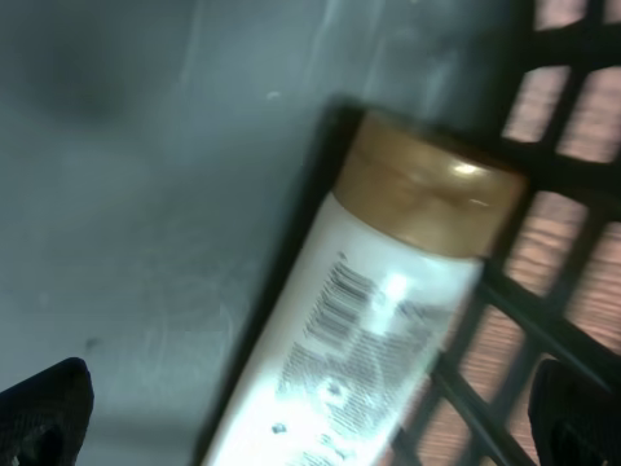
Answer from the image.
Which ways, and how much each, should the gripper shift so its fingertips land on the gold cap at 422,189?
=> 1.3 inches right, 1.2 inches up, 1.6 inches forward
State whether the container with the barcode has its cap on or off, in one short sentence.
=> Its cap is on.
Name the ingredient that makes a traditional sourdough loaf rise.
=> A sourdough starter
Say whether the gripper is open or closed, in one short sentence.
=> The gripper is open.
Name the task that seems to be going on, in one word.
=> Grasping
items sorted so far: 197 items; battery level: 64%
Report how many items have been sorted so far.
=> 197 items
